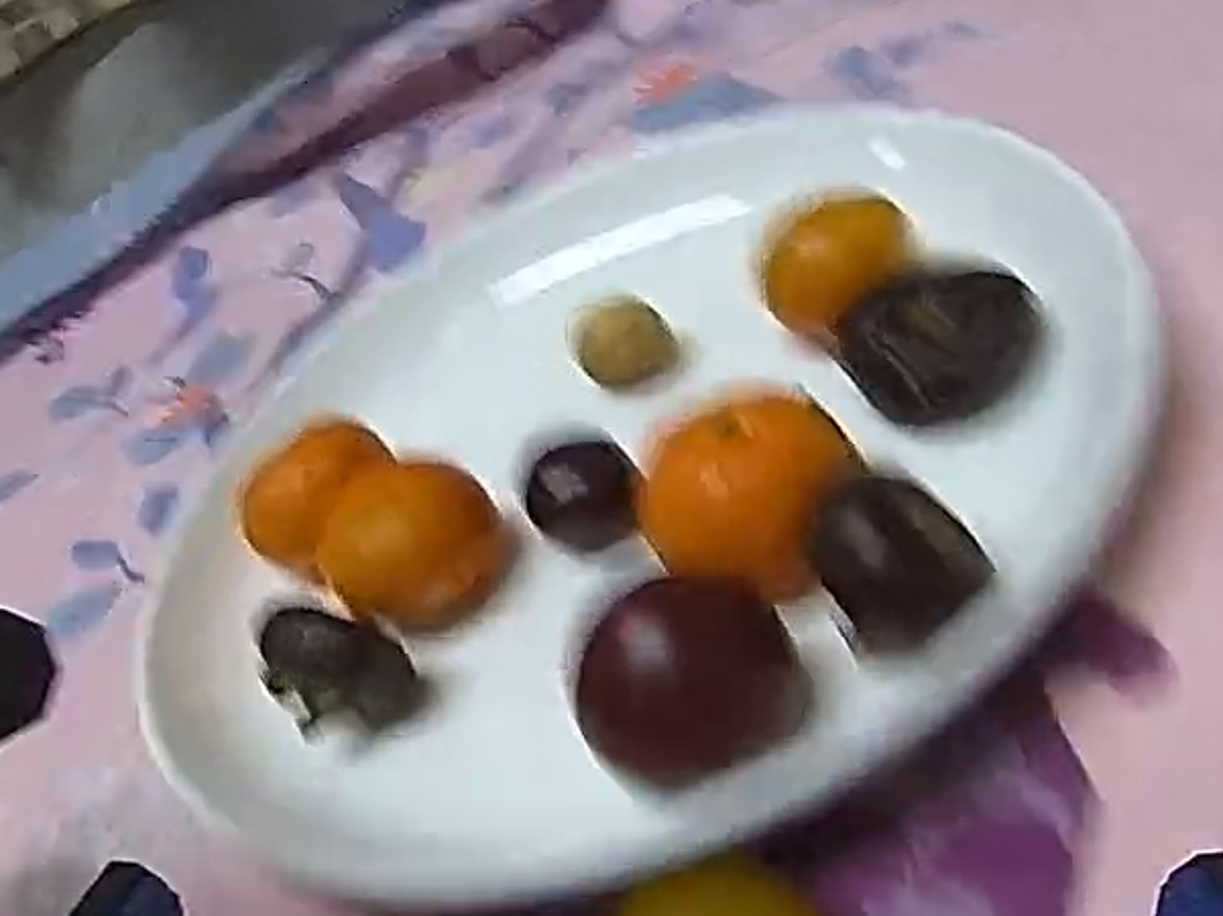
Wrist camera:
Guess how far the plate is from the lens. I need it in cm.

around 25.0cm

How wide is the orange @ (412, 540) from the gripper's point of view (cm)?

around 4.2cm

What's the z-distance of the orange @ (412, 540) from the camera (cm)?

around 27.7cm

